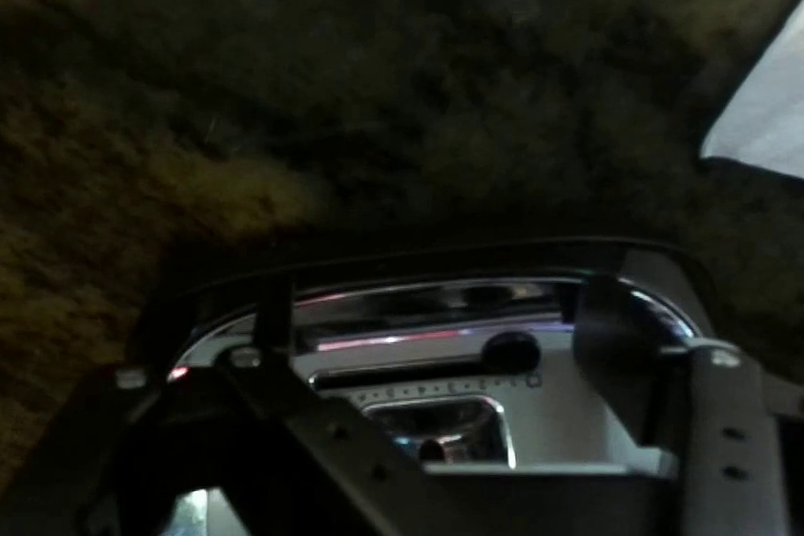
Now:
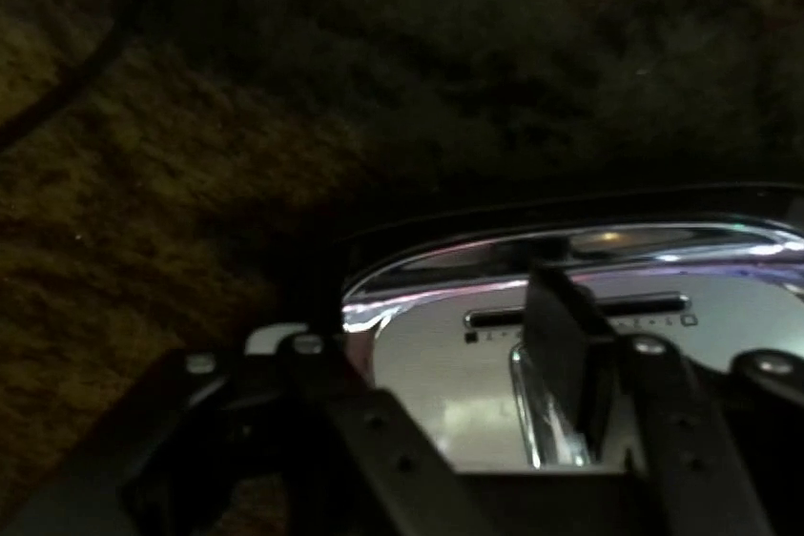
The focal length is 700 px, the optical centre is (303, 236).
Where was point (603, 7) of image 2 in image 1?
[418, 61]
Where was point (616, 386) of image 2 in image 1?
on the gripper
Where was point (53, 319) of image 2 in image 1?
out of view
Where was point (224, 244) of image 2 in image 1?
[58, 305]
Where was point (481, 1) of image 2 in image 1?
[295, 53]
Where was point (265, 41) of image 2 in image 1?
[73, 92]
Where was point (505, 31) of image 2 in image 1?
[323, 85]
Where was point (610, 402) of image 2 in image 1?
on the gripper
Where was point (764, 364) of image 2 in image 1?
on the gripper
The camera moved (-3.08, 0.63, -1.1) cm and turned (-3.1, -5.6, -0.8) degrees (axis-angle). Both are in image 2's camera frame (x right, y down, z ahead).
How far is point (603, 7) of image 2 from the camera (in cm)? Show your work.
Match in image 1: (418, 61)
Lens distortion: small
Without the rotation = (418, 61) rotated by (3.1, 5.6, 0.8) degrees = (495, 18)
Parallax in x = 495 - 603 = -108 px
Pixels from centre = 495 - 303 = 192 px
Depth = (focal length * move right - pixels from centre * move ahead) / parallax = (700 * (-3.08) - 192 * (-1.1)) / (-108) = (-2156 - (-211.2)) / (-108) = -1944.8 / (-108) = 18.0 cm
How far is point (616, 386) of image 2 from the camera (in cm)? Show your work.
Match in image 1: it moves with the camera, so can't triangulate
Estimated depth ~ 11.9 cm
